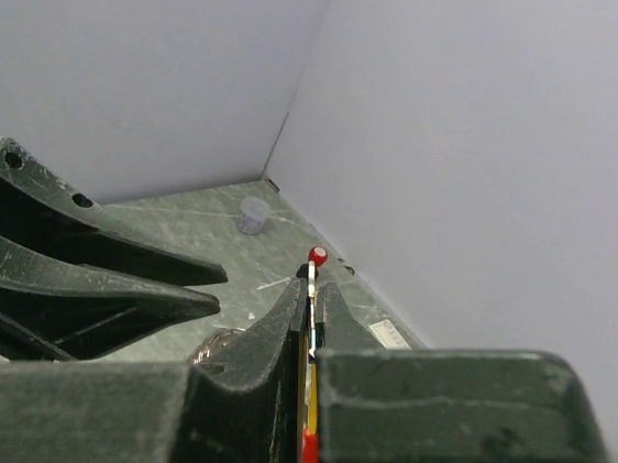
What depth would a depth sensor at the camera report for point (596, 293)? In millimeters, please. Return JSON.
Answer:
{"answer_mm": 620}
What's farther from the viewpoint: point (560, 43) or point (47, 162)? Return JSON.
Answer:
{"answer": "point (47, 162)"}
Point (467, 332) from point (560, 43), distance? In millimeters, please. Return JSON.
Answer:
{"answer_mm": 499}
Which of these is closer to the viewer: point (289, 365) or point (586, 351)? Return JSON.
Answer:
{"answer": "point (289, 365)"}
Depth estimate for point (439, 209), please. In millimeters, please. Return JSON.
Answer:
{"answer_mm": 773}
